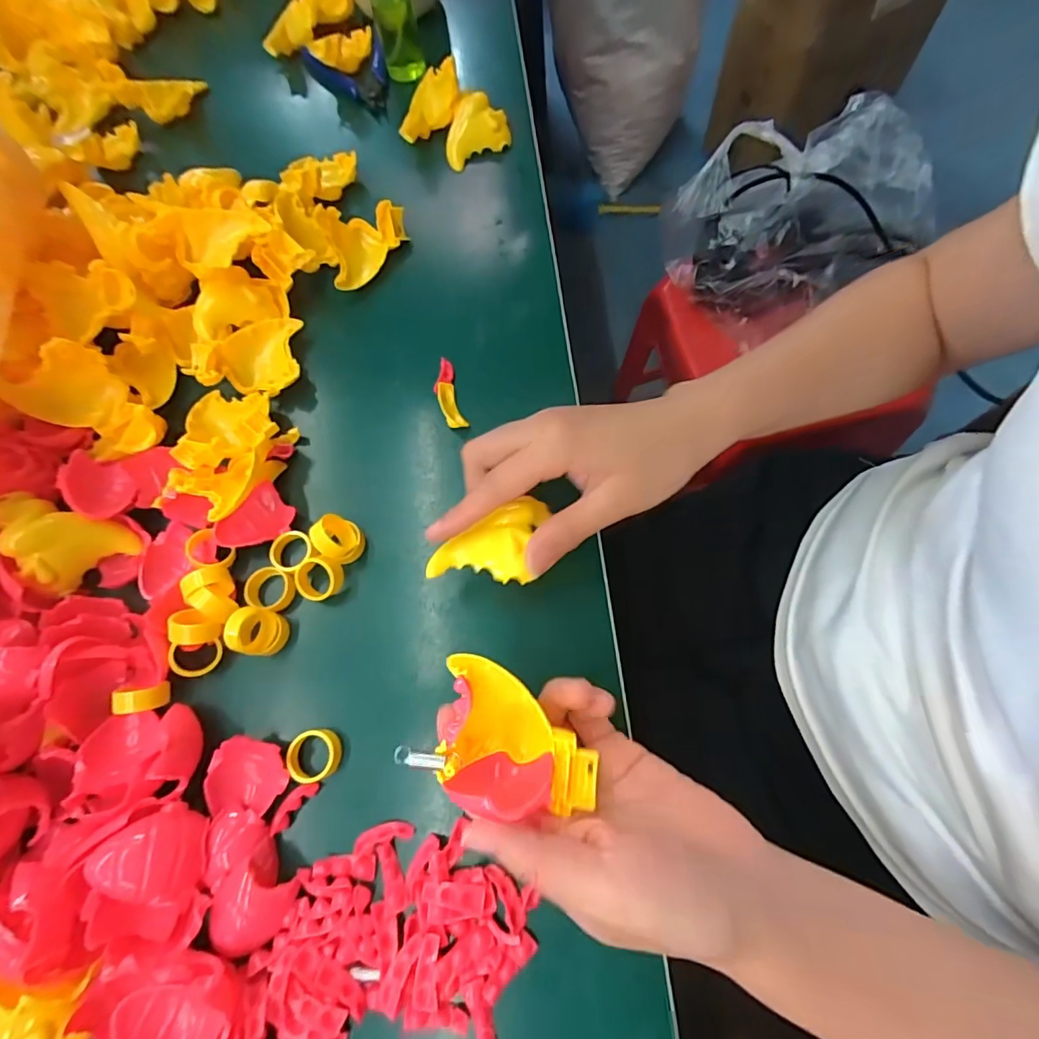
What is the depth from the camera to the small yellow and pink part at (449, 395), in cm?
33.7
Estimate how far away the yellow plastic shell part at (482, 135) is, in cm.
42.1
